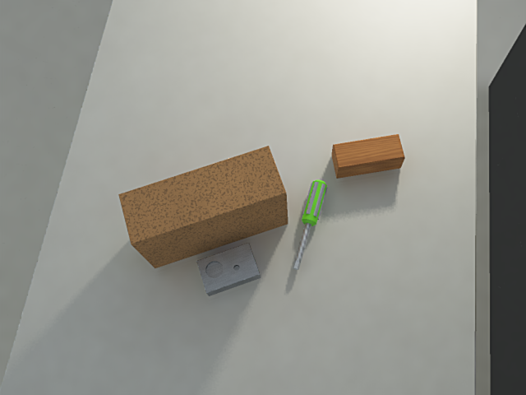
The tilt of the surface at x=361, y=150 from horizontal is 0°.
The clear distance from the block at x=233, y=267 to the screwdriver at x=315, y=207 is 4.0 cm.
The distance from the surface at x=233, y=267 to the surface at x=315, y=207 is 12.7 cm.
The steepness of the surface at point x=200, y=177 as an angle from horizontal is 0°.
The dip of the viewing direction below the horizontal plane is 69°.
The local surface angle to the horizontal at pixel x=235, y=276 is 0°.
